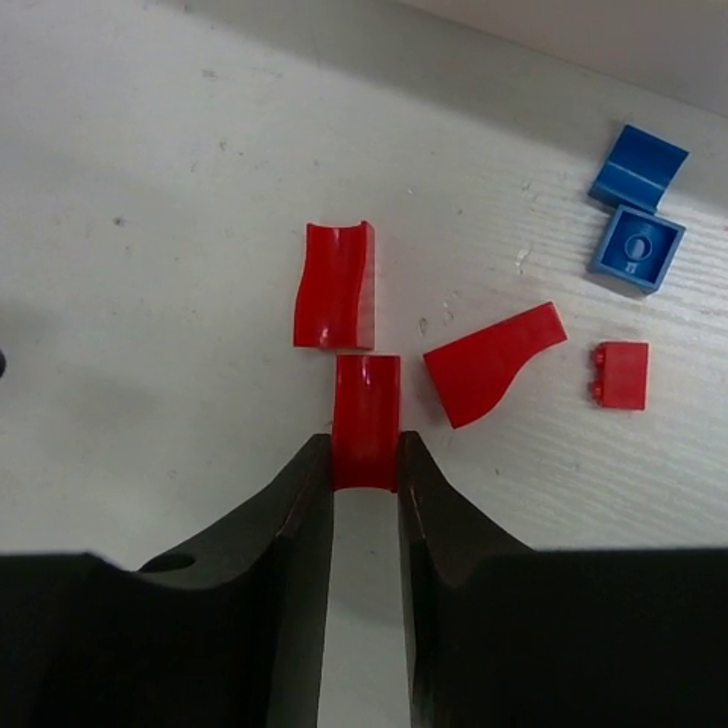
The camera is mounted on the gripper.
* **the small blue brick located at (643, 163) aperture needed (inches):** 0.6
